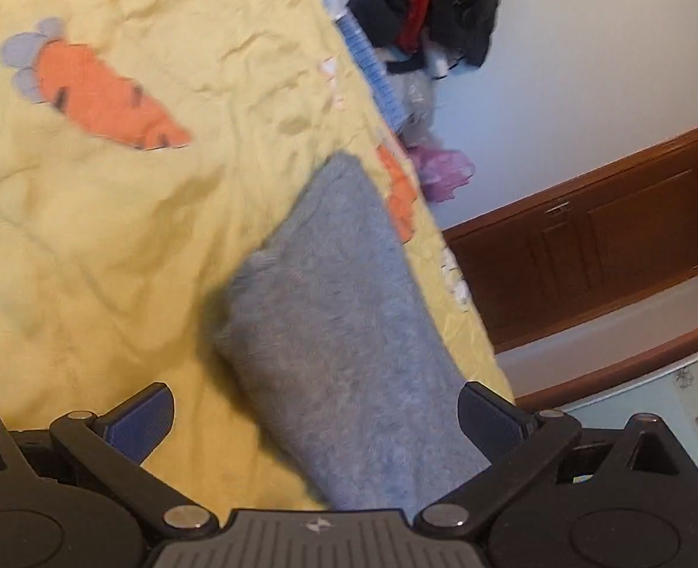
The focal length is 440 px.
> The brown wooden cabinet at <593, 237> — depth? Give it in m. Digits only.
2.20
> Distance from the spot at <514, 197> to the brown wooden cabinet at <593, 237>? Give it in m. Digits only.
0.52
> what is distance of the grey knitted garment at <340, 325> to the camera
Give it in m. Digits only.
0.22
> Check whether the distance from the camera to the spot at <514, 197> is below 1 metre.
no
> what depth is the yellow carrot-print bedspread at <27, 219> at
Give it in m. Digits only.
0.10
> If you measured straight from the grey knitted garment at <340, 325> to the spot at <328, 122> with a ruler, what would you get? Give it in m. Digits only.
0.22
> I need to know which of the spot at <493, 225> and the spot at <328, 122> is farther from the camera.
spot at <493, 225>
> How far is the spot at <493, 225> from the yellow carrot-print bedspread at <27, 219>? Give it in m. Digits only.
2.36
